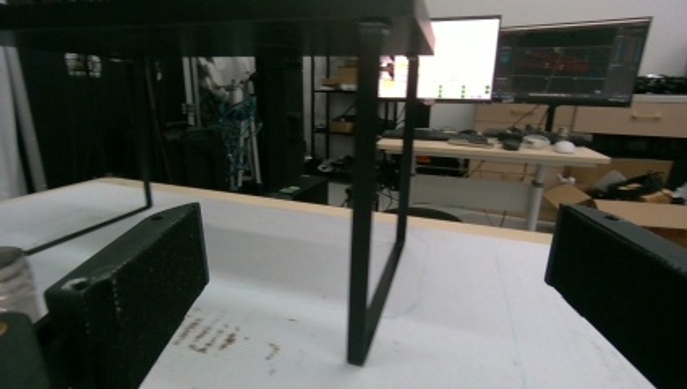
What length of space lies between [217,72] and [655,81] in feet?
9.434

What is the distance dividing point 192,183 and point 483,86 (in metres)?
1.588

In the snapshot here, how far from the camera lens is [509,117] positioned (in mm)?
2290

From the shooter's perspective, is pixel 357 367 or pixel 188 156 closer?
pixel 357 367

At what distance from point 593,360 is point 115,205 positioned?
0.578 meters

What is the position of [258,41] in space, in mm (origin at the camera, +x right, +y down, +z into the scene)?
(-64, -115, 266)

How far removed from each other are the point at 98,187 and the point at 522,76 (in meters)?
1.573

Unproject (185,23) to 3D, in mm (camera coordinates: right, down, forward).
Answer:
(-88, -94, 194)

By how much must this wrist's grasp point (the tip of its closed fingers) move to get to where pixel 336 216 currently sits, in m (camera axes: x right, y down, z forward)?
(-0.019, 0.025, 0.371)

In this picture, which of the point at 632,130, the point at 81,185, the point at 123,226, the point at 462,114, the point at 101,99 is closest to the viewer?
the point at 123,226

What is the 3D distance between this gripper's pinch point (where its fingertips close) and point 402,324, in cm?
18.0

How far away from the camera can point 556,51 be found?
55.84 inches

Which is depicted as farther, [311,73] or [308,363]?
[311,73]

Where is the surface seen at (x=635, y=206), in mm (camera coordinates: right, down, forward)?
(1411, 65, 1684)

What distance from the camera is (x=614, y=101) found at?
1355 millimetres

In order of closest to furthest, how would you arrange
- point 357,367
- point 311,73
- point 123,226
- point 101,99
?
1. point 357,367
2. point 123,226
3. point 101,99
4. point 311,73

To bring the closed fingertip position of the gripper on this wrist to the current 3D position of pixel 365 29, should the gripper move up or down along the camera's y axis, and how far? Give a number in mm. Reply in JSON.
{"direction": "up", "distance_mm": 85}

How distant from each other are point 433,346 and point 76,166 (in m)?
2.109

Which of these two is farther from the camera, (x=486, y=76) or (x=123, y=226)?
(x=486, y=76)

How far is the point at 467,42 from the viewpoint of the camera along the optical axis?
148.8 cm

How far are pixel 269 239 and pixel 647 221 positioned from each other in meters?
1.816

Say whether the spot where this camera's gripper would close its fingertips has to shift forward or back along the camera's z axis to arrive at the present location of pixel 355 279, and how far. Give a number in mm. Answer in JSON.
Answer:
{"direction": "forward", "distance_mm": 89}

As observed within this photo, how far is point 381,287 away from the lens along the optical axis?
1.024 ft

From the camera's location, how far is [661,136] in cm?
196.4

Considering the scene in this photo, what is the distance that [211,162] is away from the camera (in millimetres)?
2115

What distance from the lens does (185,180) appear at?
1958 mm

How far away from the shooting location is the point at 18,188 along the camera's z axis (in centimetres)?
152.4
